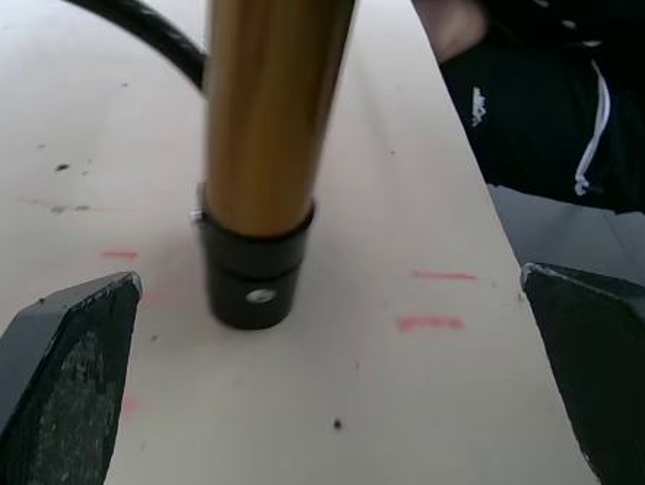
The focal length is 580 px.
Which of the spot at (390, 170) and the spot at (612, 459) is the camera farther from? spot at (390, 170)
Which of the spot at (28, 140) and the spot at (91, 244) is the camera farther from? spot at (28, 140)
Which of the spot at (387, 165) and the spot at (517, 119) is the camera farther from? spot at (517, 119)
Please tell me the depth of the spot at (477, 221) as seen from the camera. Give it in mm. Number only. 193
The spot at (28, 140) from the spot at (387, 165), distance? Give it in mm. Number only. 127
